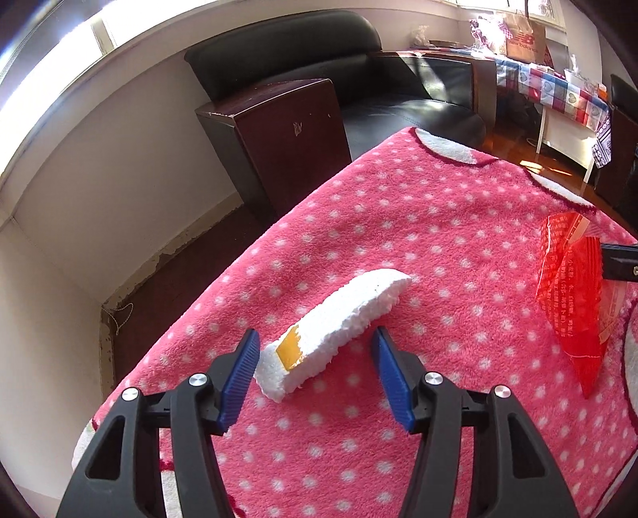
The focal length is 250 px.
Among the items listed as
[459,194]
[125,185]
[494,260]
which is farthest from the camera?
[125,185]

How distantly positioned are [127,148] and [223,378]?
106.3 centimetres

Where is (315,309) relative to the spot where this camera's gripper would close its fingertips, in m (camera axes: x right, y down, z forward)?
(-0.001, -0.014, 0.000)

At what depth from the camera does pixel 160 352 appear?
0.131 meters

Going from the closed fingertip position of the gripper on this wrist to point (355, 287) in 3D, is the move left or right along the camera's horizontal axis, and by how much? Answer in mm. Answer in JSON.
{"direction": "right", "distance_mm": 20}

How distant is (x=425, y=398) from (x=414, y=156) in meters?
0.201

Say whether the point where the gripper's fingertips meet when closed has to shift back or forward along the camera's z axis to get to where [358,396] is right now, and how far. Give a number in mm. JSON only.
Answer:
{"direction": "back", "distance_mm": 23}

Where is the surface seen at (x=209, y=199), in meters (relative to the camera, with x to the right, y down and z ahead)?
(-0.516, -0.336, 1.059)

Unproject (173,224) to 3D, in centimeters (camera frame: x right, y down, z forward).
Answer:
(-68.2, -21.9, 100.7)

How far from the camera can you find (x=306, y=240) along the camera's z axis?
0.162 metres

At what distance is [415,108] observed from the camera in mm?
605

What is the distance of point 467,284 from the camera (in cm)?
12.7

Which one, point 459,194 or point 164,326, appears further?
point 164,326

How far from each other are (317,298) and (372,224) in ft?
0.209

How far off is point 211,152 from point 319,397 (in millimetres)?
1097

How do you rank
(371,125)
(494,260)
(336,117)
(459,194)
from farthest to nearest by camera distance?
1. (371,125)
2. (336,117)
3. (459,194)
4. (494,260)

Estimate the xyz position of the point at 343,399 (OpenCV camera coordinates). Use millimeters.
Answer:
(13, 63, 108)

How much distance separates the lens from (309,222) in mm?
170

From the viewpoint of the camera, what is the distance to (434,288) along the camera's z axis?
0.432ft

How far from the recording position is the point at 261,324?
140 millimetres

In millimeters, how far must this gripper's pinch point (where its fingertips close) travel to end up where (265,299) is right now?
39

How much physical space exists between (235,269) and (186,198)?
1.037 meters

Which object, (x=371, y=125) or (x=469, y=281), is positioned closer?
(x=469, y=281)

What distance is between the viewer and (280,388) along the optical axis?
109mm

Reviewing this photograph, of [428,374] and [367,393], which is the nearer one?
[428,374]

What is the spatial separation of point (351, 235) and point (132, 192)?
1065 millimetres

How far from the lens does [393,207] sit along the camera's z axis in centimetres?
16.8
